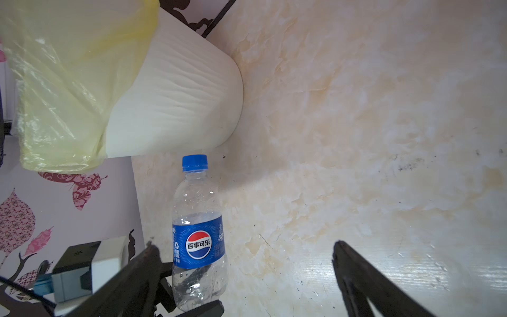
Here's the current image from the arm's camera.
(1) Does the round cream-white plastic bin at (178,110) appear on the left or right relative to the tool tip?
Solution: Left.
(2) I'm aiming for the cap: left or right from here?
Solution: Left.
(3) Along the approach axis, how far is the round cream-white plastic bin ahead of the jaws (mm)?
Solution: About 203 mm.
